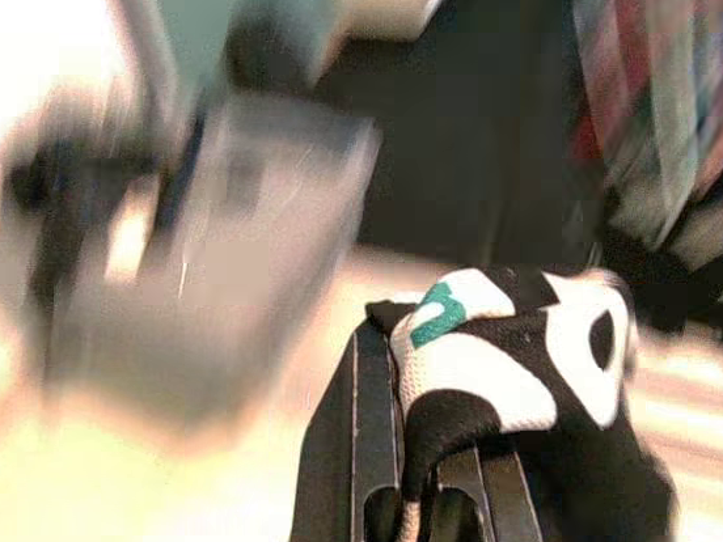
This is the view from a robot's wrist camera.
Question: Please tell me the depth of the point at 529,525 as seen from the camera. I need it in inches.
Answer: About 2.5in from the camera.

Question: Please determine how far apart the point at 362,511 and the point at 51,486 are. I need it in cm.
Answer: I'd say 99.2cm.

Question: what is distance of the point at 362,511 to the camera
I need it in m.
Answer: About 0.063m.

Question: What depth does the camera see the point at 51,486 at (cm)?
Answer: About 85.7cm from the camera.

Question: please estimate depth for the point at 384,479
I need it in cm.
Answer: Around 6.7cm.

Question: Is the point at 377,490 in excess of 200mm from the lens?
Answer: no

